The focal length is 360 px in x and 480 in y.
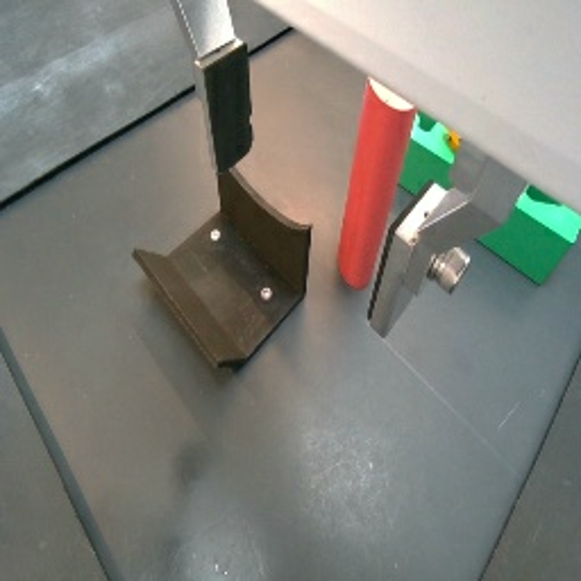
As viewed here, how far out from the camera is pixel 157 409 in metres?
0.291

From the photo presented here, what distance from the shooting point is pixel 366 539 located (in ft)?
0.831

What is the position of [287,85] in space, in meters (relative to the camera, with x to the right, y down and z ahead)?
(0.005, -0.219, 0.502)

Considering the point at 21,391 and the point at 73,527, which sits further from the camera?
the point at 21,391

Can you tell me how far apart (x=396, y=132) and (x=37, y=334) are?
33.0 cm

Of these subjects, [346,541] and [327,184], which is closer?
[346,541]

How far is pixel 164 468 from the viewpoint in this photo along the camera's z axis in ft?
0.889

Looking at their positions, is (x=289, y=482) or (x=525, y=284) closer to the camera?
(x=289, y=482)

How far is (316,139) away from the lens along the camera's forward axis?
1.476 feet

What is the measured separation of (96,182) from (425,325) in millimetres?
377

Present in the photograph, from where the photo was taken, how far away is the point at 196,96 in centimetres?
48.5

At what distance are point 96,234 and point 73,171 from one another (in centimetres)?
9.0

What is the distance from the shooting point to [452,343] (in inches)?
12.79

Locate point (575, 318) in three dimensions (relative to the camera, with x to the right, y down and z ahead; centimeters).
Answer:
(28.2, 2.1, 33.9)

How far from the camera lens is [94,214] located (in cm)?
38.4

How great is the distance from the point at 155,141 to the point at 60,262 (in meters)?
0.160

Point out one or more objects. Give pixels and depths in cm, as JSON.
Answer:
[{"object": "tall red peg", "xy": [371, 182], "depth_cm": 27.2}, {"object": "green board", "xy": [539, 230], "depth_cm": 33.1}, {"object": "fixture", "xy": [223, 284], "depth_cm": 33.9}]

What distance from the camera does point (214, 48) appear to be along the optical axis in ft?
0.460
